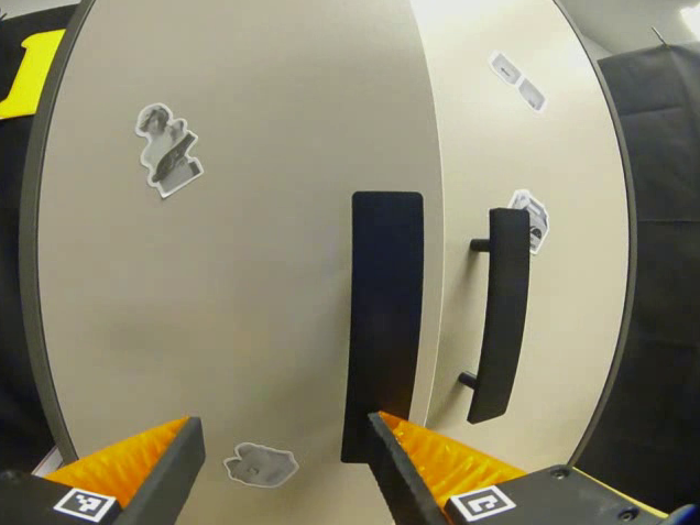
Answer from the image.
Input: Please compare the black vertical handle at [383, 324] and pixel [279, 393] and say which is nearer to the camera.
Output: The black vertical handle at [383, 324]
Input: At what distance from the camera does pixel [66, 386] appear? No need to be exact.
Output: 0.17 m
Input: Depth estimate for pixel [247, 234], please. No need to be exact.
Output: 0.18 m
